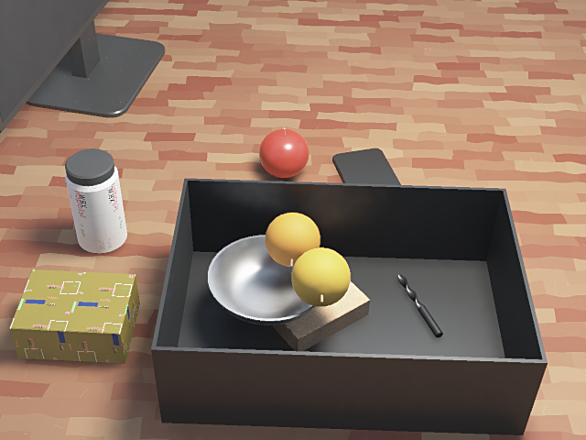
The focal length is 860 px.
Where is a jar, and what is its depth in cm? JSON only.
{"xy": [95, 200], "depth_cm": 102.9}
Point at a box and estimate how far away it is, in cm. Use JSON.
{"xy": [76, 316], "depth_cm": 94.7}
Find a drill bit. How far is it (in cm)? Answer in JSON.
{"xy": [421, 308], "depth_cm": 101.8}
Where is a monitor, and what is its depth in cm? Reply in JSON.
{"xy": [78, 76], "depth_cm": 137.7}
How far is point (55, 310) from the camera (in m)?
0.953
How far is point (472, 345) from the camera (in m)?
0.990
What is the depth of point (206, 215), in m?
1.054
